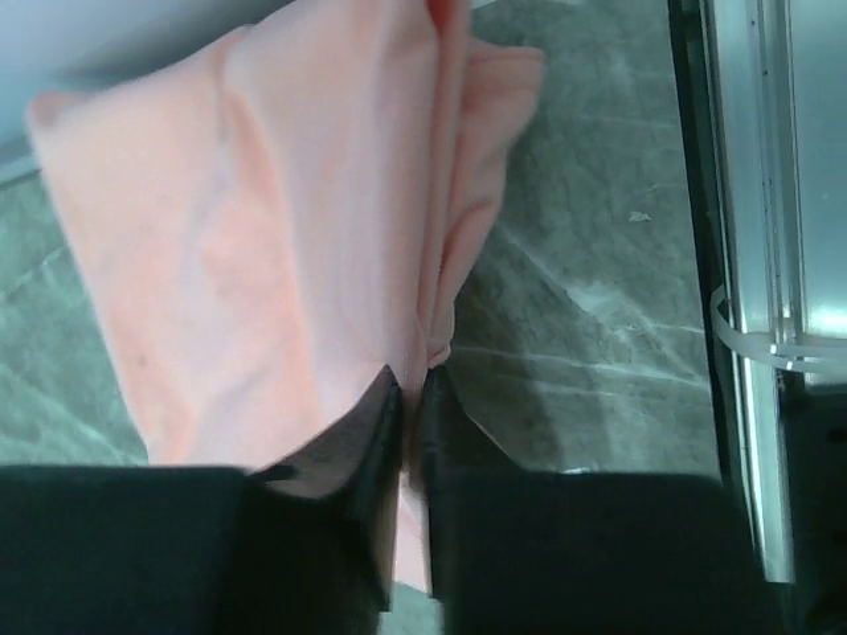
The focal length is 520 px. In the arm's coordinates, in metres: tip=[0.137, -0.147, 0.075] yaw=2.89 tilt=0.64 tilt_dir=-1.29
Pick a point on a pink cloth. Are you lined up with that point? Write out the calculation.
Pink cloth: at (278, 204)
Where the gripper would land, going straight down: (484, 308)
Offset right in the picture ~ -0.062 m
Offset up in the picture ~ 0.045 m
Picture right, in the arm's axes = (cos(yaw), sin(yaw)) = (cos(2.89), sin(2.89)) = (-0.969, 0.249)
Picture up, in the arm's axes = (-sin(yaw), cos(yaw)) = (-0.249, -0.969)
Move = offset right * picture right + offset up * picture up = -0.062 * (-0.969, 0.249) + 0.045 * (-0.249, -0.969) = (0.049, -0.059) m
Goal = tip + move = (0.137, -0.147) + (0.049, -0.059) = (0.186, -0.206) m
Length of the move = sqrt(0.049**2 + (-0.059)**2) = 0.077 m
Lined up (within 0.02 m)? 0.077 >= 0.02, so no
